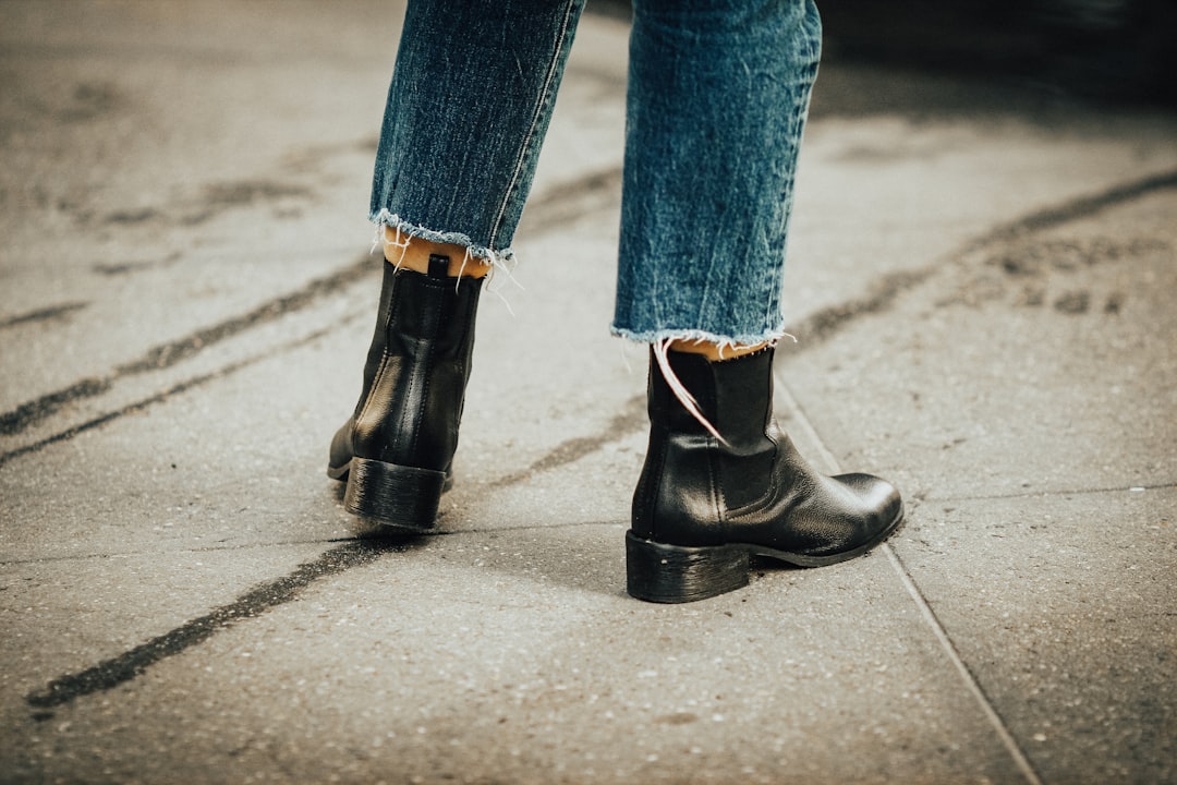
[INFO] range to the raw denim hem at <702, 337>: 1.19 meters.
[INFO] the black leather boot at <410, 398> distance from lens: 1.30 meters.
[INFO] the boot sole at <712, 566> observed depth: 1.25 meters.
